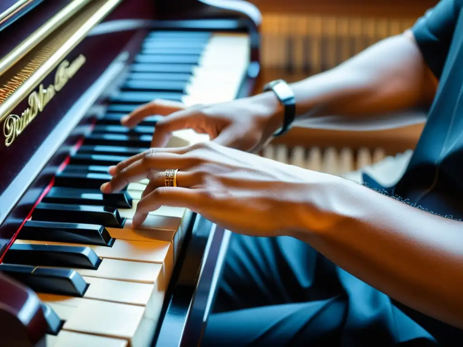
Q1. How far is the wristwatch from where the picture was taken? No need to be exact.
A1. approximately 81 cm

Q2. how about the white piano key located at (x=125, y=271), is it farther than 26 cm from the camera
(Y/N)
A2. Y

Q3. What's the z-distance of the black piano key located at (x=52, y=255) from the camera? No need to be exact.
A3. approximately 59 cm

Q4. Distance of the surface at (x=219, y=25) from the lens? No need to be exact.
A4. approximately 102 cm

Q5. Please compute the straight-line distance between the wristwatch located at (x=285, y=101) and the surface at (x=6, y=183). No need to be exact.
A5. approximately 34 cm

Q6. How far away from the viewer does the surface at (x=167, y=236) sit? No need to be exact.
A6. approximately 63 cm

